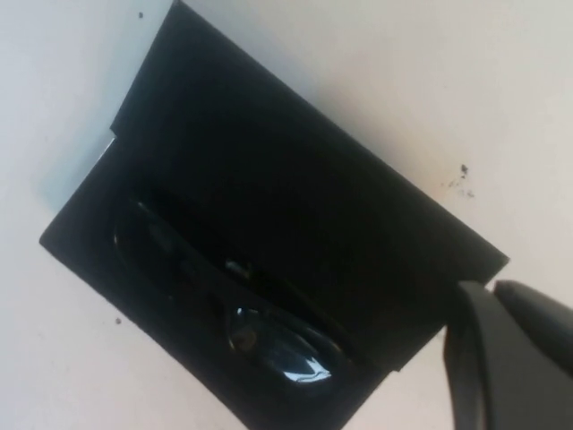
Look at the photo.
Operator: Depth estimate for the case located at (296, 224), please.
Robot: 247 millimeters
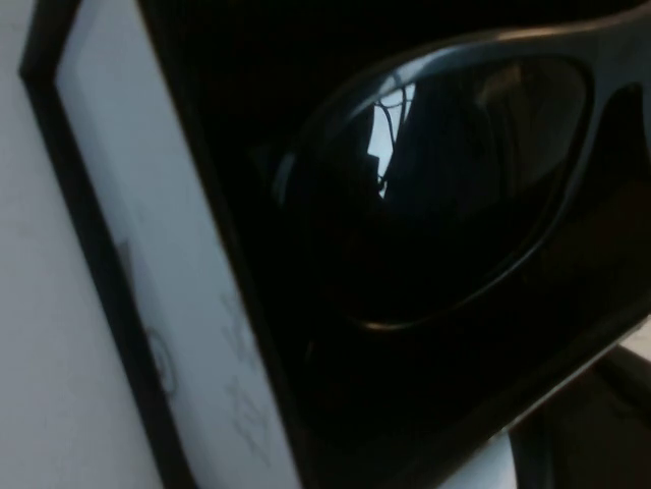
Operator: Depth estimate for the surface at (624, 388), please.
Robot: 89 millimeters
